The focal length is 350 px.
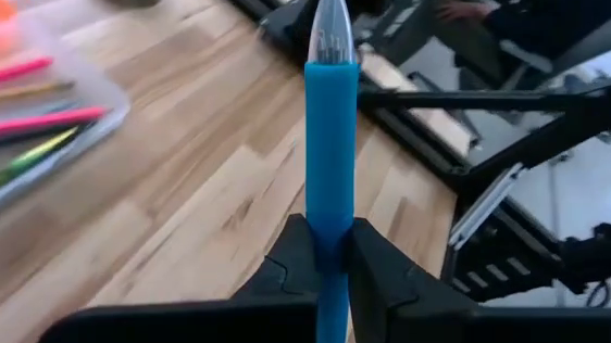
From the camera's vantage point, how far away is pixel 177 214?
0.349 m

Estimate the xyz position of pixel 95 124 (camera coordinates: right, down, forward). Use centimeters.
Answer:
(-20.4, -4.6, 34.1)

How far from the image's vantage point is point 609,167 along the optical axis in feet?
11.100

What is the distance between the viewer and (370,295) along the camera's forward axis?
75 mm

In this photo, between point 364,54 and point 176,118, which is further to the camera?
point 364,54

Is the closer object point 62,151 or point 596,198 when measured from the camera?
point 62,151

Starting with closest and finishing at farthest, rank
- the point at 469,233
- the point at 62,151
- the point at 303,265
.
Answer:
the point at 303,265 < the point at 62,151 < the point at 469,233

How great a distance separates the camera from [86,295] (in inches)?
11.00

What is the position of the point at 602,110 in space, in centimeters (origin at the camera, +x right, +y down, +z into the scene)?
(35.8, -7.4, 41.8)

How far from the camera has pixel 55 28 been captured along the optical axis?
38.4 centimetres

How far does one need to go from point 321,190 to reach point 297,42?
498 mm

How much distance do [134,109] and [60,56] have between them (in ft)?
0.286

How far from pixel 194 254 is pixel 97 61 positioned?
0.242 meters

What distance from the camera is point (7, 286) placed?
25.9cm

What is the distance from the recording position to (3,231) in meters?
0.274

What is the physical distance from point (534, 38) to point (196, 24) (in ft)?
5.282

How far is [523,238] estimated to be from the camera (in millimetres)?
603

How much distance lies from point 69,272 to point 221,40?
1.170 feet

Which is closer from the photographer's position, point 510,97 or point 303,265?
point 303,265

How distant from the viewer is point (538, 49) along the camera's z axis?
1.556m

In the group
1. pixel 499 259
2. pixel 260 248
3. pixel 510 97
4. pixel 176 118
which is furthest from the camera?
pixel 499 259

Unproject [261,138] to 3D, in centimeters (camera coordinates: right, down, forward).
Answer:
(-5.6, -4.2, 45.1)

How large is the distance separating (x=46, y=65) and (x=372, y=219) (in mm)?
408
